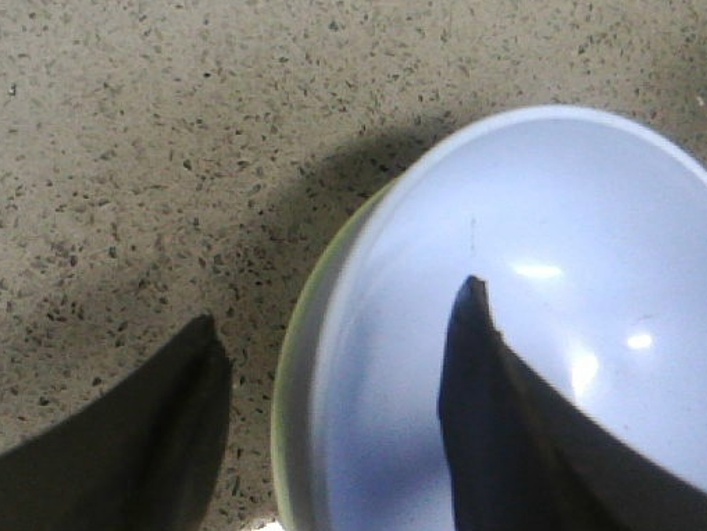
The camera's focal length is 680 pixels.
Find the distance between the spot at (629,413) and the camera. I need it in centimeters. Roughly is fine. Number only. 19
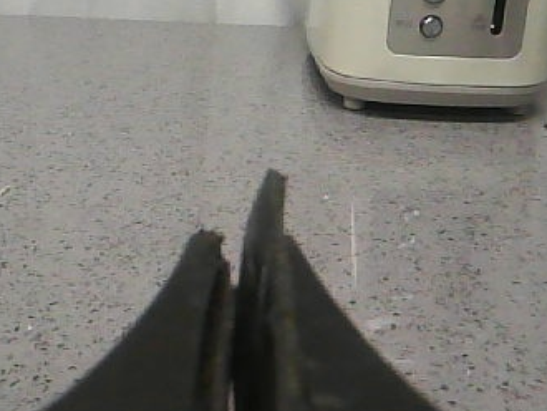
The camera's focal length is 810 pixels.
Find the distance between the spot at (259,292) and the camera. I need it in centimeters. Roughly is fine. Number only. 11
